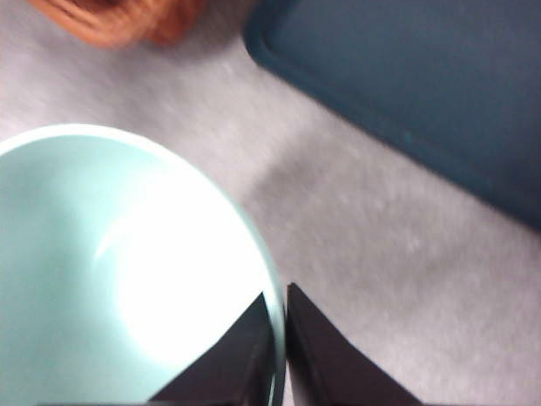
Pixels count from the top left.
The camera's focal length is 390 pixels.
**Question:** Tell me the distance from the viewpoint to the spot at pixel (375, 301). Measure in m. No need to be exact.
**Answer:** 0.21 metres.

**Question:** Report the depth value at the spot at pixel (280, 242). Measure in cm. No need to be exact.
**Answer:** 23 centimetres.

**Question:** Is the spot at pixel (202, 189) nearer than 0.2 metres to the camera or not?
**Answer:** Yes.

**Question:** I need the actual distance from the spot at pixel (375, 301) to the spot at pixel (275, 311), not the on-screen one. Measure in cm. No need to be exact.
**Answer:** 13 centimetres.

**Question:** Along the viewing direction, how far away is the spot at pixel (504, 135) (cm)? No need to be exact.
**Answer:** 21 centimetres.

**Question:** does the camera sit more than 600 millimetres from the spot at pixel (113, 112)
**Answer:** No.

